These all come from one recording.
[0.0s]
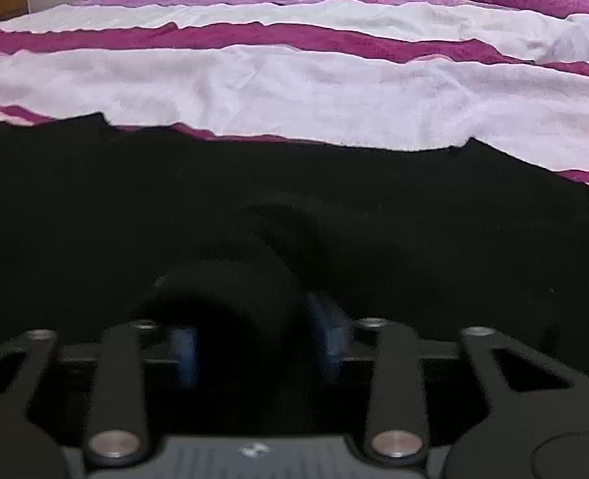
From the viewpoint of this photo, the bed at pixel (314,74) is 15.2 inches away.
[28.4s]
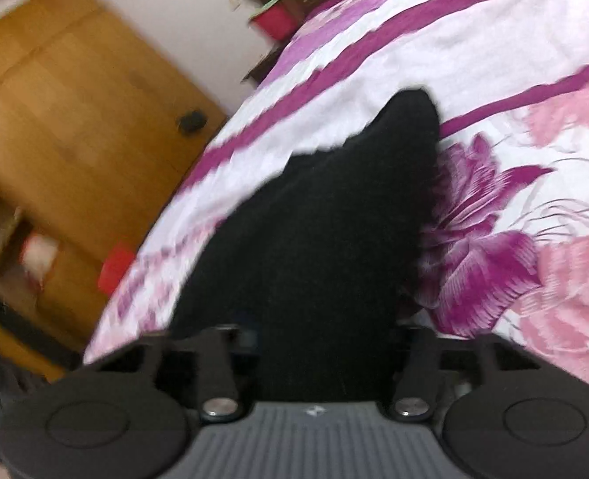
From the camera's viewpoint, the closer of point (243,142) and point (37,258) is point (243,142).
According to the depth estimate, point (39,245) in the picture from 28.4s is 58.7 inches from the camera.
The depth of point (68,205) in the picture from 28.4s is 62.9 inches.
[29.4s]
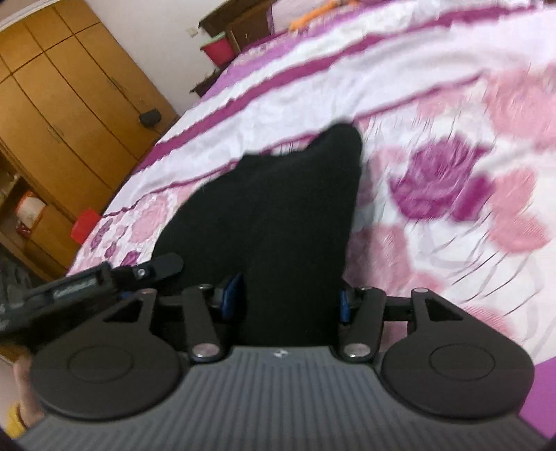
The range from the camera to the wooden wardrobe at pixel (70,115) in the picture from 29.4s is 59.1 inches.
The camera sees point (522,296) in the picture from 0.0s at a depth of 6.0 inches.
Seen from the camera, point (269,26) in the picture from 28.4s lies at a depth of 65.8 inches.
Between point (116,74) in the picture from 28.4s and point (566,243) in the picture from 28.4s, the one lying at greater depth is point (116,74) in the picture from 28.4s.
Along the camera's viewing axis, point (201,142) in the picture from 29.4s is 19.8 inches out.
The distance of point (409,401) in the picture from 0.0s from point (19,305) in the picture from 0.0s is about 6.0 inches.
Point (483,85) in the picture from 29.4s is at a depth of 7.0 inches.
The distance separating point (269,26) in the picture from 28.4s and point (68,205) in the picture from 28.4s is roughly 63.1 inches.
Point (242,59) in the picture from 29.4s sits 54.6 inches from the camera.
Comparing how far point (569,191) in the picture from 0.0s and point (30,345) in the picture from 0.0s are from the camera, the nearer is point (30,345) in the picture from 0.0s.
